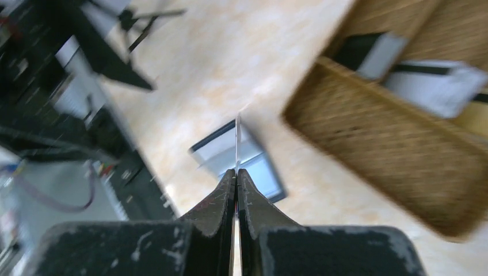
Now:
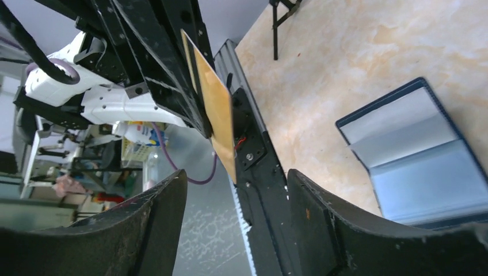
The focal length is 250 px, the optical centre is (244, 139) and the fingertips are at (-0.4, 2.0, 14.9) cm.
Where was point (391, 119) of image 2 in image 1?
[225, 144]
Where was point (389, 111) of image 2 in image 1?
[223, 139]
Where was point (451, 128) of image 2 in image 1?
[257, 146]
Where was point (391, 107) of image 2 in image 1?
[223, 137]
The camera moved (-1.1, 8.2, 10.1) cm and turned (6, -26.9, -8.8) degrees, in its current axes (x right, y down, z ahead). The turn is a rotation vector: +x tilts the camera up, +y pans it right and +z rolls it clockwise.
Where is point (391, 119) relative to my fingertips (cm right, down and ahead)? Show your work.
Match in image 1: (225, 144)
Lens distortion: small
Corrected for the turn = (225, 144) rotated by (-6, 26.9, 8.8) degrees = (345, 179)
Disparity in y = 179 − 119 = 60 px
Pixels from centre = 179 − 139 = 40 px
Depth = (focal length × move down − pixels from centre × move ahead) ÷ disparity = (250 × 8.2 − 40 × 10.1) ÷ 60 = (2050 − 404) ÷ 60 = 1646 ÷ 60 = 27.4 cm
Right of the camera ≈ 16.3 cm
Down from the camera ≈ -2.3 cm
From the fingertips = (right, down, depth) − fingertips = (16.3, -2.3, 27.4) − (-0.4, 2.0, 14.9) = (16.7, -4.3, 12.5) cm
Between the fingers? no
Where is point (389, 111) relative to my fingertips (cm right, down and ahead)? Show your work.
Match in image 1: (223, 139)
Lens distortion: small
Corrected for the turn = (223, 139) rotated by (-6, 26.9, 8.8) degrees = (343, 173)
Disparity in y = 173 − 111 = 62 px
Pixels from centre = 173 − 139 = 34 px
Depth = (focal length × move down − pixels from centre × move ahead) ÷ disparity = (250 × 8.2 − 34 × 10.1) ÷ 62 = (2050 − 343.4) ÷ 62 = 1706.6 ÷ 62 = 27.5 cm
Right of the camera ≈ 16.2 cm
Down from the camera ≈ -3.2 cm
From the fingertips = (right, down, depth) − fingertips = (16.2, -3.2, 27.5) − (-0.4, 2.0, 14.9) = (16.6, -5.2, 12.6) cm
Between the fingers? no
